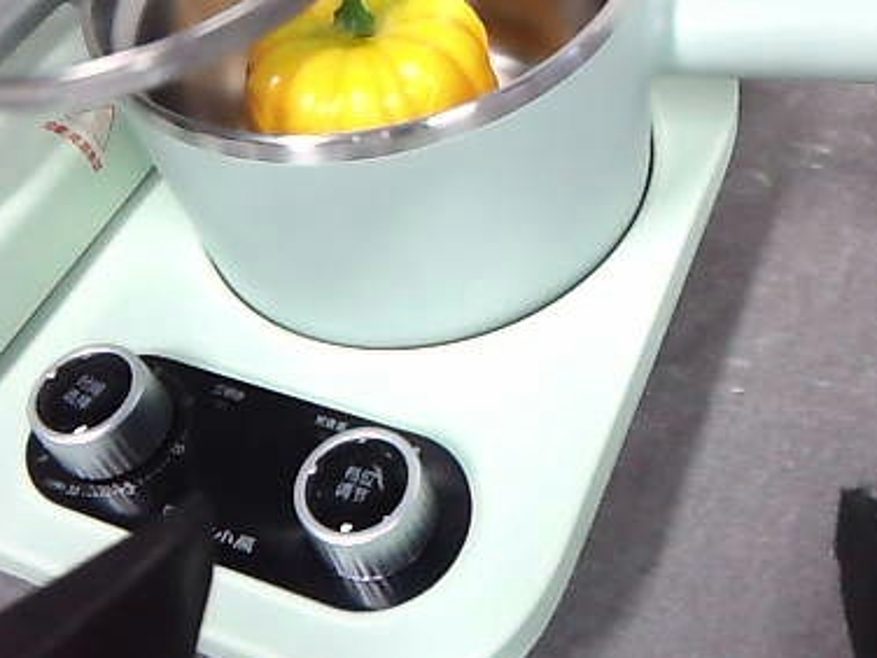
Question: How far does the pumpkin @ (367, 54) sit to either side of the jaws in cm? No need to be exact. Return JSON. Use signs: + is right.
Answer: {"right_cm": -5}

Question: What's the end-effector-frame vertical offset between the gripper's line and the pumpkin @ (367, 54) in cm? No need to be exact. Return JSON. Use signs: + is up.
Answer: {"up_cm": 2}

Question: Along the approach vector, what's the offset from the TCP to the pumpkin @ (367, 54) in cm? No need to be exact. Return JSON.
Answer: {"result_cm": 21}

